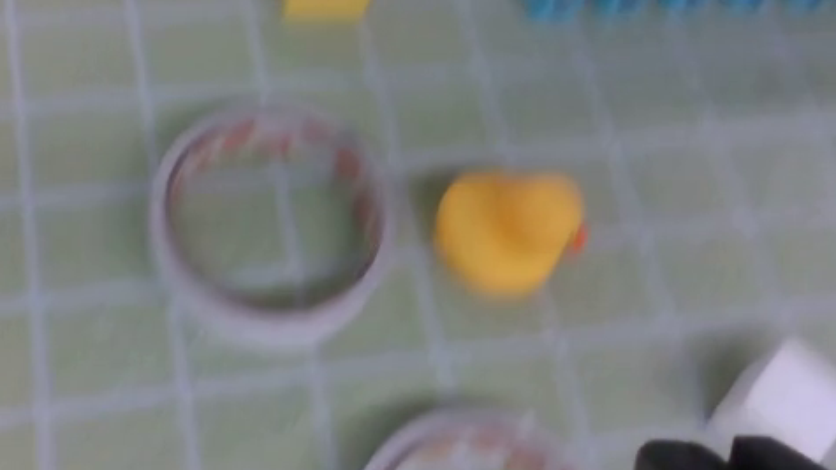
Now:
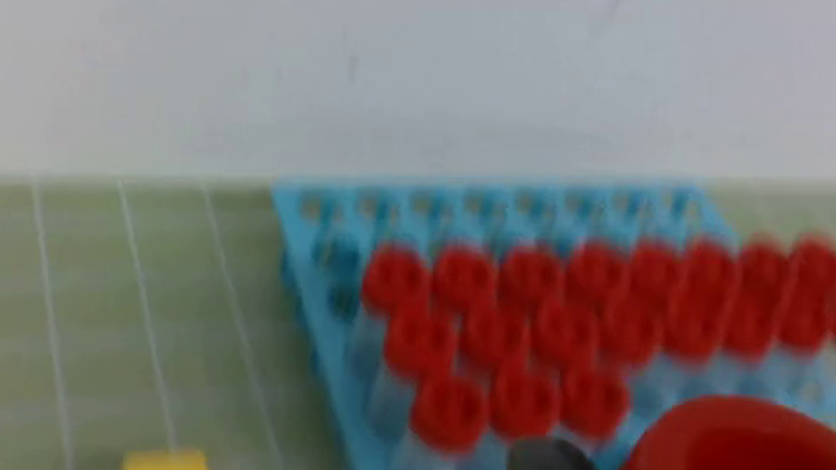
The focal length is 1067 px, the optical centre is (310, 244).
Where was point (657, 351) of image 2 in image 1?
out of view
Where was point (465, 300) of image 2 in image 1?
out of view
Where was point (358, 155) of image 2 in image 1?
out of view
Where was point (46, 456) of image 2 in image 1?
out of view
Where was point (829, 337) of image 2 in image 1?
out of view
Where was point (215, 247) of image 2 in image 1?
out of view
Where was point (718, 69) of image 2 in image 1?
out of view
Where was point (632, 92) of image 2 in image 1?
out of view
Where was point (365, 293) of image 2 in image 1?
out of view
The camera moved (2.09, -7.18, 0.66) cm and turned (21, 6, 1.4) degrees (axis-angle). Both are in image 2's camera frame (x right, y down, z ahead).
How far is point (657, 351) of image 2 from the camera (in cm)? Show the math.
Match in image 1: out of view, so can't triangulate
Estimated depth ≈ 45.6 cm
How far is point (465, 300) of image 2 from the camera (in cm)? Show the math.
Match in image 1: out of view, so can't triangulate
Estimated depth ≈ 47.4 cm
